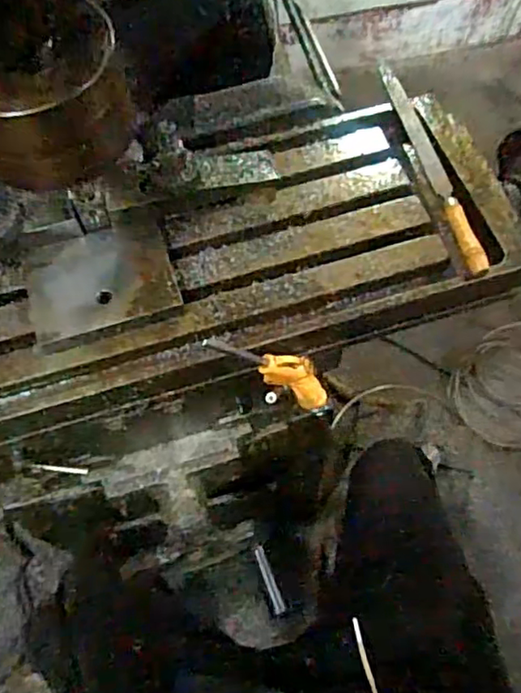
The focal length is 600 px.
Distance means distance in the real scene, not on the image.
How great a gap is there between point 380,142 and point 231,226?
7.59 inches

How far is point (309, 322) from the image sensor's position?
0.539 metres

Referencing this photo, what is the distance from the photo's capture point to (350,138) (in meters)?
0.640

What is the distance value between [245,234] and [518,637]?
3.474ft

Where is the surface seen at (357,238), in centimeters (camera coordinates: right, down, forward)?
(9.3, -10.4, 57.5)

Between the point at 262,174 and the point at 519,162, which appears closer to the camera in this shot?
the point at 262,174

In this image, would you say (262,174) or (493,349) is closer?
(262,174)

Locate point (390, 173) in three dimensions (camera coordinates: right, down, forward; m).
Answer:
(0.135, -0.178, 0.618)

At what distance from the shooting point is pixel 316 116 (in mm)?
638

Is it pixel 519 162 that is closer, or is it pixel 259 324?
pixel 259 324

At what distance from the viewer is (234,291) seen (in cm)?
55.6

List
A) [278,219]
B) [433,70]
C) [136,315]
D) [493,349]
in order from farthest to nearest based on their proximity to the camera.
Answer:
[433,70] > [493,349] > [278,219] > [136,315]

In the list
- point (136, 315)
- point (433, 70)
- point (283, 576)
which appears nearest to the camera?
point (136, 315)

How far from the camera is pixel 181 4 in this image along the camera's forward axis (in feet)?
2.423

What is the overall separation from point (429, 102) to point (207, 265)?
0.320 m

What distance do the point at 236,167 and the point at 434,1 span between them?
1.621m

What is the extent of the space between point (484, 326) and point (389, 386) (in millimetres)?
319

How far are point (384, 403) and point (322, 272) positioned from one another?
77.1cm

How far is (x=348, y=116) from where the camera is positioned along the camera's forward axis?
0.644 metres

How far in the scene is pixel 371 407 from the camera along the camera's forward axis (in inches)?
50.53

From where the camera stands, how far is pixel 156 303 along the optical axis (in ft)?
1.745

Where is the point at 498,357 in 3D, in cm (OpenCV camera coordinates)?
(56.9, 2.6, 141.9)

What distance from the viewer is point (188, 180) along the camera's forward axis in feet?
1.818
